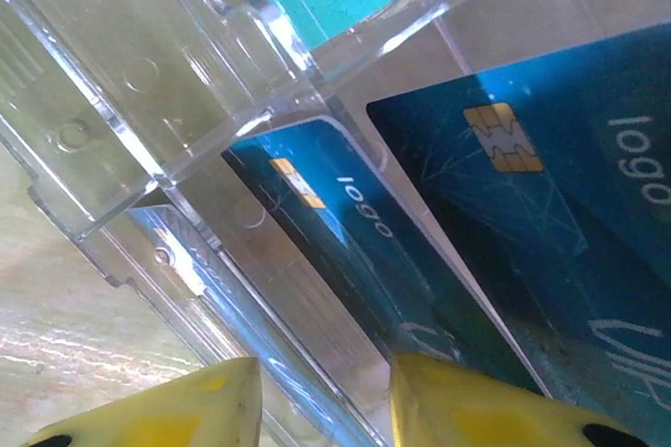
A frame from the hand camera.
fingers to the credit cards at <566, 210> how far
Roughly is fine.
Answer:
0.05 m
